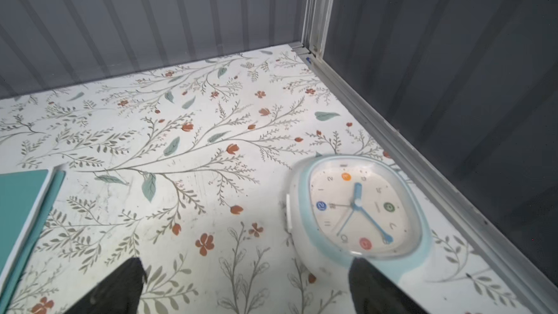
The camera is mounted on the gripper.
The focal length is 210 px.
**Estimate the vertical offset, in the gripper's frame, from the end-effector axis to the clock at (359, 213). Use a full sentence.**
The up/down offset of the clock at (359, 213) from the tool axis, in gripper coordinates, is 2.3 cm down.

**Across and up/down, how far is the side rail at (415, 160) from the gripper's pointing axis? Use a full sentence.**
Aligning the claw with the side rail at (415, 160) in the end effector's frame takes 20.9 cm to the right and 4.2 cm down.

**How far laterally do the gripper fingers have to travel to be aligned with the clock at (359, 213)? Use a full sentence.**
The sideways correction needed to align the end effector with the clock at (359, 213) is 8.4 cm to the right.

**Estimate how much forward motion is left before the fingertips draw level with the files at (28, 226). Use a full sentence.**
In the gripper's forward direction, the gap from the tips to the files at (28, 226) measures 8.8 cm.

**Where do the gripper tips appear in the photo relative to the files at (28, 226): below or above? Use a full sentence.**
The gripper tips appear below the files at (28, 226) in the photo.

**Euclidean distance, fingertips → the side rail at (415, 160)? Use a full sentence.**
The separation between the fingertips and the side rail at (415, 160) measures 26.9 cm.

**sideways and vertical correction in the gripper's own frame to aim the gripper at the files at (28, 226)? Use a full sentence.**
To center the files at (28, 226) on the tool axis, the gripper moves 20.4 cm to the left and 6.4 cm down.

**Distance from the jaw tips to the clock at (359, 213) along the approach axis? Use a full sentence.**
Measured along the approach axis, the fingertips are short of the clock at (359, 213) by 5.7 cm.

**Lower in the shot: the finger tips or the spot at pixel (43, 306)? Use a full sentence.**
In the shot, the spot at pixel (43, 306) appears lower than the finger tips.

